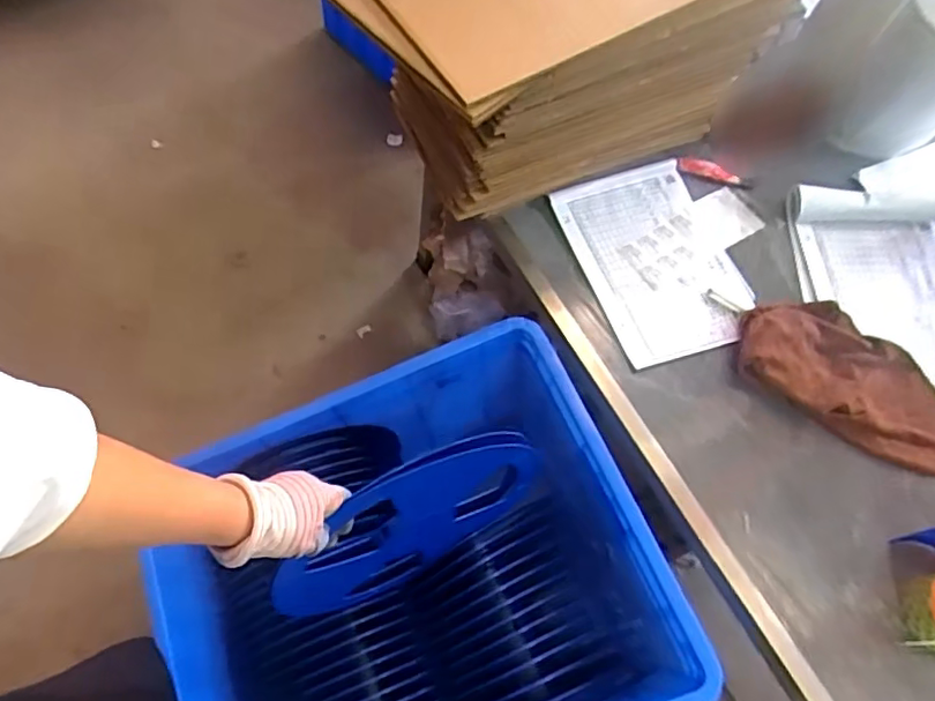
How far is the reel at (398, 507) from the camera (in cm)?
71.2
